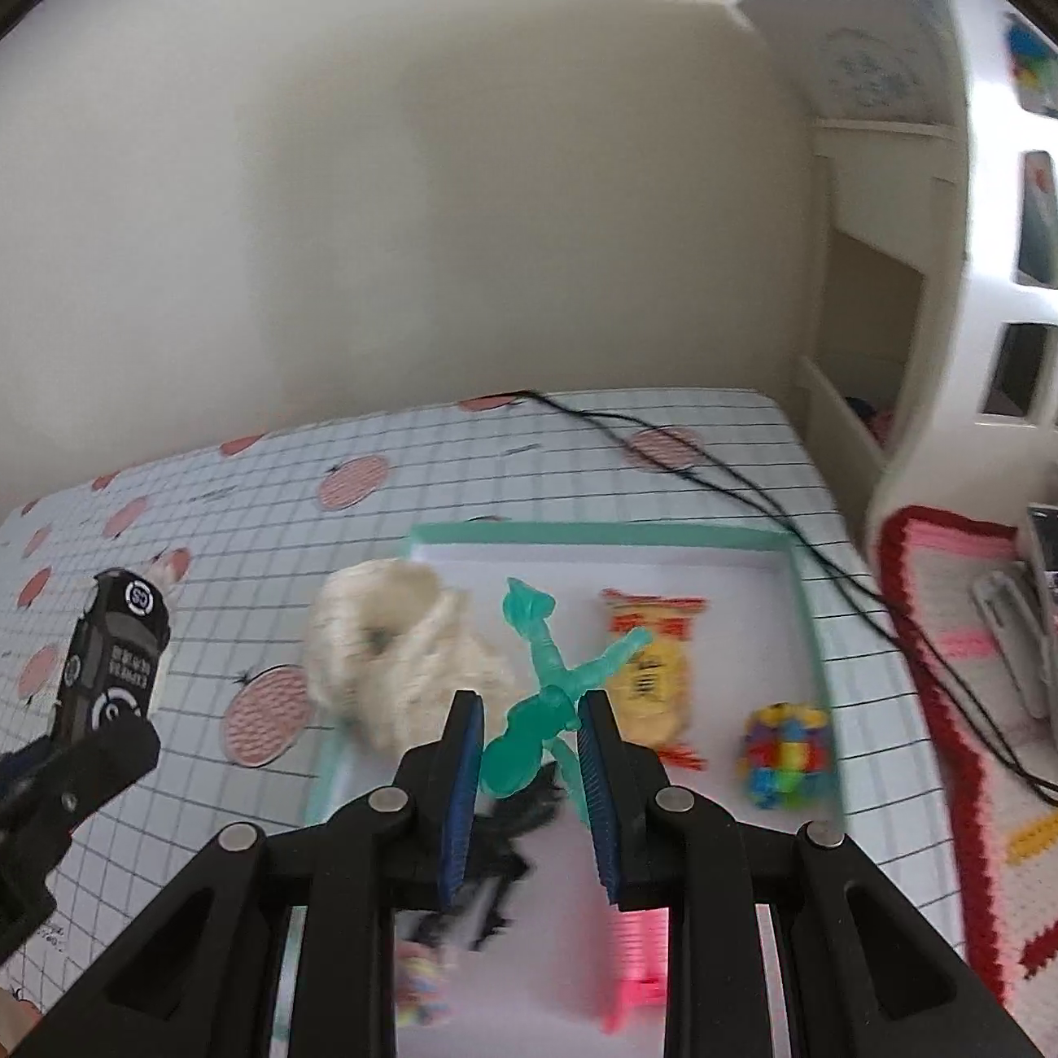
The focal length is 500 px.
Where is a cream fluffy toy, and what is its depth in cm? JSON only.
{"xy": [395, 655], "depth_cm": 20.6}
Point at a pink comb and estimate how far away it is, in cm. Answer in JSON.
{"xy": [639, 931], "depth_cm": 15.0}
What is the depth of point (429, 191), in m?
0.38
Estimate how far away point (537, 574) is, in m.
0.30
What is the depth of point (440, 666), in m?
0.22
